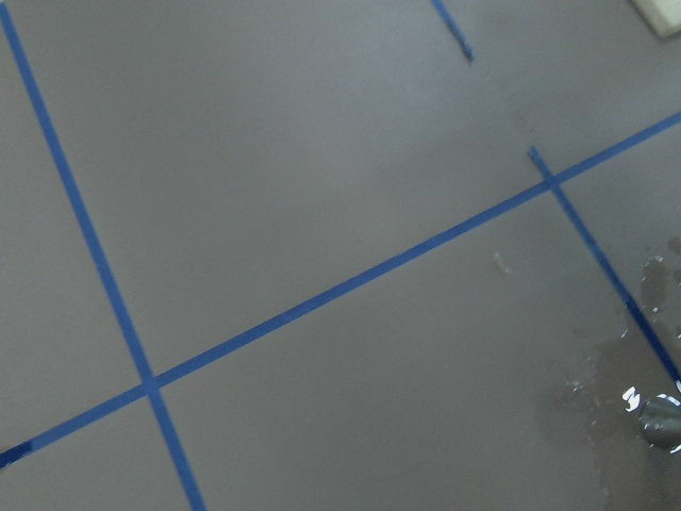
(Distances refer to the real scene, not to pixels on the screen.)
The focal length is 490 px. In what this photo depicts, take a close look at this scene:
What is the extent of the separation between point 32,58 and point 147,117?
12.6 cm

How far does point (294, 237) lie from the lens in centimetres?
44.2

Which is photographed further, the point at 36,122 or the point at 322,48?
the point at 322,48

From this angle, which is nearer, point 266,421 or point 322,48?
point 266,421

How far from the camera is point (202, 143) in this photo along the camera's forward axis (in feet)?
1.504

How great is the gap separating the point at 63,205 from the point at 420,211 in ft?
1.042

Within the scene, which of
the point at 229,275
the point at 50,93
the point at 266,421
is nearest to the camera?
the point at 266,421

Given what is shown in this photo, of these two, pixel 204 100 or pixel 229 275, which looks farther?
pixel 204 100

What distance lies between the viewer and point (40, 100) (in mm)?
454

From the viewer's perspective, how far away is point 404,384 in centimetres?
41.7

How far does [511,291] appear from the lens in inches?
17.66

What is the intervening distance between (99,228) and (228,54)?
0.208m

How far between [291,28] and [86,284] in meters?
0.315

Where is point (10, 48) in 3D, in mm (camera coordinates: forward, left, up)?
(465, 313, 199)

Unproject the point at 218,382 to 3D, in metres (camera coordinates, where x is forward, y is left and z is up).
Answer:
(0.403, 0.100, -0.101)

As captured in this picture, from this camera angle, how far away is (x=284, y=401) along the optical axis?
0.404 m

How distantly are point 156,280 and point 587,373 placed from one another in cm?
38.3

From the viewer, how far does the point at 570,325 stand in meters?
0.445

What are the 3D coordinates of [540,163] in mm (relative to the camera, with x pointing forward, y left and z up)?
(487, -196, 94)

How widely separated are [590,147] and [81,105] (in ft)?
1.619

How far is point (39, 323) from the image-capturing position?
0.402 metres

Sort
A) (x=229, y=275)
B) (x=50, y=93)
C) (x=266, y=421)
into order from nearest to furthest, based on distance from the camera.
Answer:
(x=266, y=421)
(x=229, y=275)
(x=50, y=93)

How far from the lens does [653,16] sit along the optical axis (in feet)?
1.769
